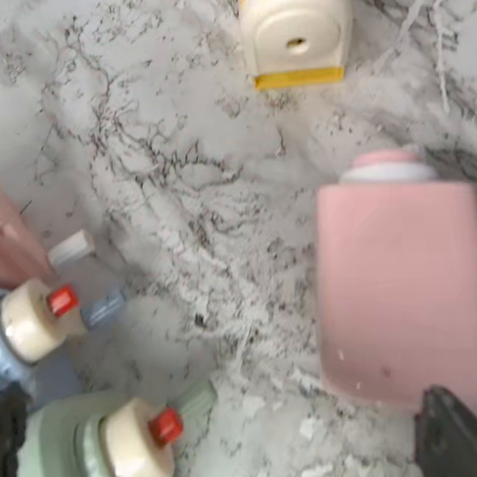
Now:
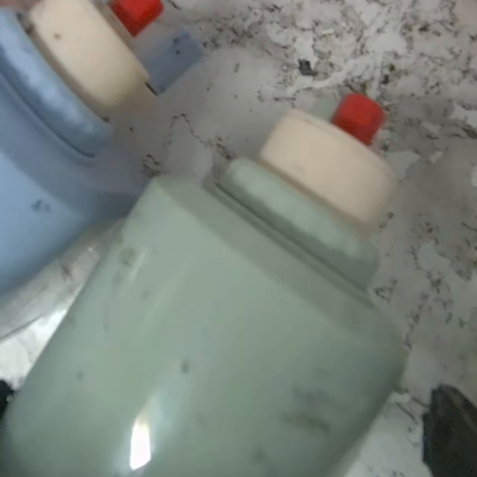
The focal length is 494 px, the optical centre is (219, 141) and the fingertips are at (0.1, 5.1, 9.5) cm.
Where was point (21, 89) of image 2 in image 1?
out of view
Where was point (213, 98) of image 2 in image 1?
[135, 332]
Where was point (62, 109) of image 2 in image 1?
out of view
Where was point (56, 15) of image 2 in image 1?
[13, 308]
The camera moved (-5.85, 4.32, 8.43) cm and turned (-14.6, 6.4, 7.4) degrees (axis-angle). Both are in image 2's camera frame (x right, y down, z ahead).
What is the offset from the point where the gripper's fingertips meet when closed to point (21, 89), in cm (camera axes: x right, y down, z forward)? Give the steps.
Same point in image 1: out of view, so can't triangulate
Estimated depth ≈ 8.9 cm
Right of the camera = (x − centre x) × depth / focal length = (21 − 219) × 8.9 / 494 = -3.6 cm
Down from the camera = (y − centre y) × depth / focal length = (89 − 141) × 8.9 / 494 = -0.9 cm
Offset = (right, down, depth) − fingertips = (-3.6, -0.9, 8.9) − (0.1, 5.1, 9.5) = (-3.7, -6.0, -0.6) cm
Between the fingers? no
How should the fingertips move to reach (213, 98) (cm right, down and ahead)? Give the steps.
Same point in image 1: (135, 332)
Lens distortion: small, but non-square pixels can throw off triangulation
Estimated depth ≈ 16.4 cm
Right of the camera = (x − centre x) × depth / focal length = (213 − 219) × 16.4 / 494 = -0.2 cm
Down from the camera = (y − centre y) × depth / focal length = (98 − 141) × 16.4 / 494 = -1.4 cm
Offset = (right, down, depth) − fingertips = (-0.2, -1.4, 16.4) − (0.1, 5.1, 9.5) = (-0.3, -6.5, 6.9) cm
Between the fingers? no
